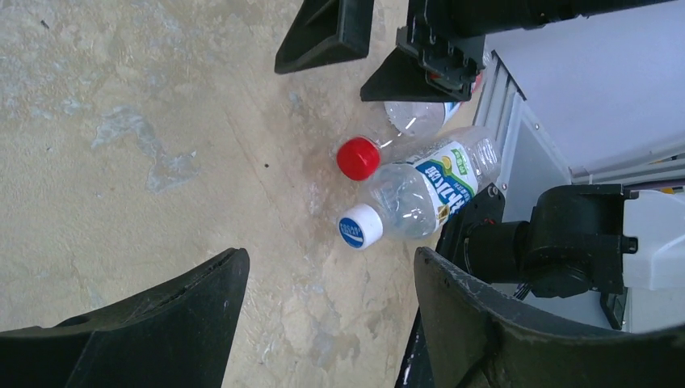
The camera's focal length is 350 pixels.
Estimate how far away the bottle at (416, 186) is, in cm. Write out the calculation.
True size ≈ 6.0 cm
Endpoints: (403, 161), (438, 229)
Size in the image = √((438 − 403)² + (229 − 161)²) = 76 px
Distance from the camera = focal length × true size / size in the image = 350 × 6.0 / 76 = 27.6 cm
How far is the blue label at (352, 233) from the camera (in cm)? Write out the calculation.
True size ≈ 2.4 cm
Endpoints: (340, 221), (363, 244)
Size in the image = √((363 − 340)² + (244 − 221)²) = 33 px
Distance from the camera = focal length × true size / size in the image = 350 × 2.4 / 33 = 25.5 cm
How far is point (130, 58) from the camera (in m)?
0.210
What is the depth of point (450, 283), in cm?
10.0
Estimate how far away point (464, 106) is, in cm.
44.0
